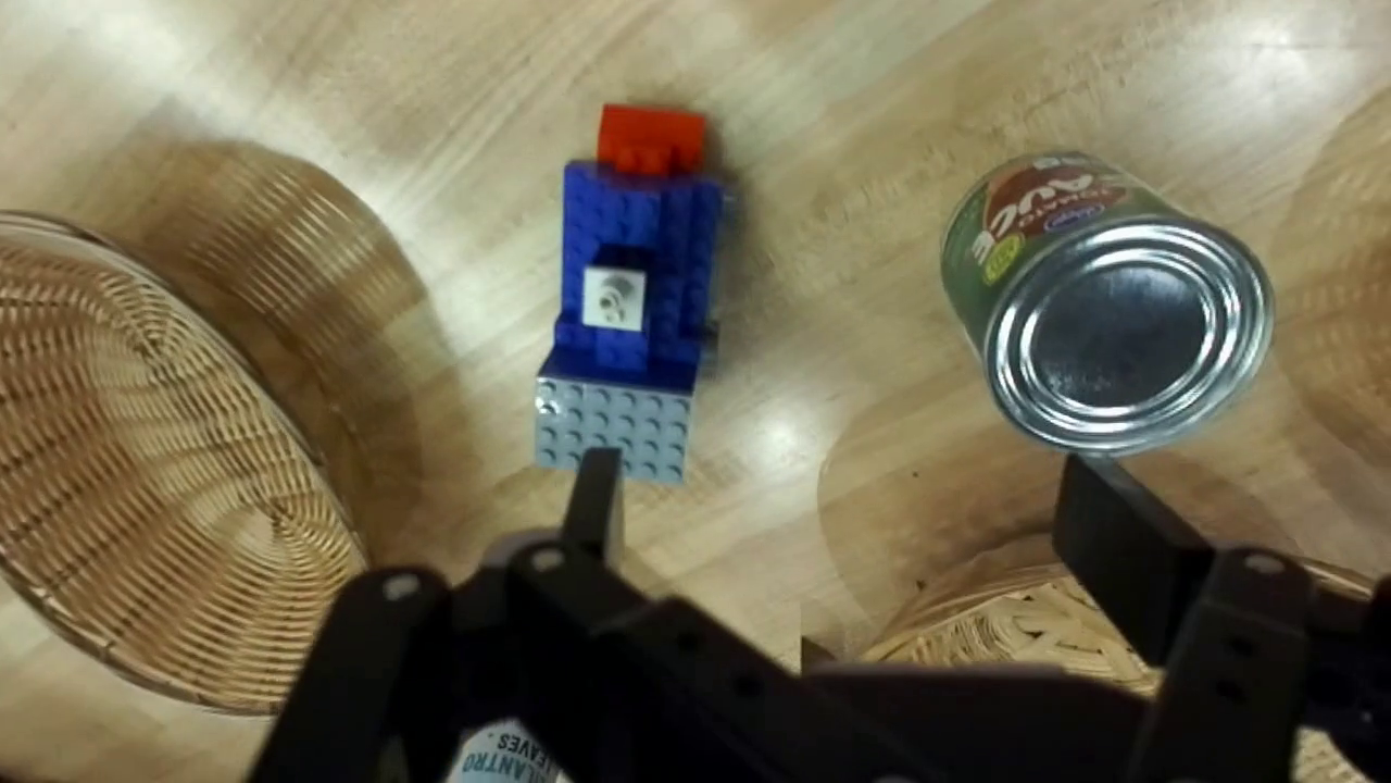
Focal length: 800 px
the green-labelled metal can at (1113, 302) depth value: 19.3 centimeters
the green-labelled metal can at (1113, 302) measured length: 9.2 centimeters
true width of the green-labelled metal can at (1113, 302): 6.5 centimeters
